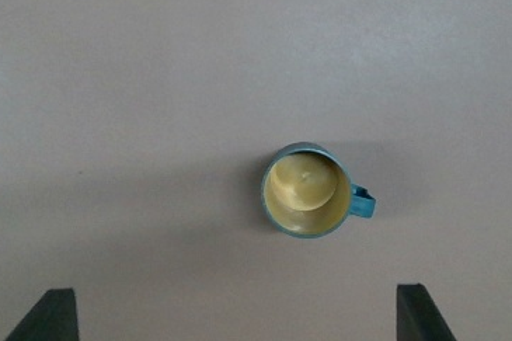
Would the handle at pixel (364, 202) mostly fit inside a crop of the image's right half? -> Yes
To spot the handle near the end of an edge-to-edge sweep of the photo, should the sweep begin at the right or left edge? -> Left
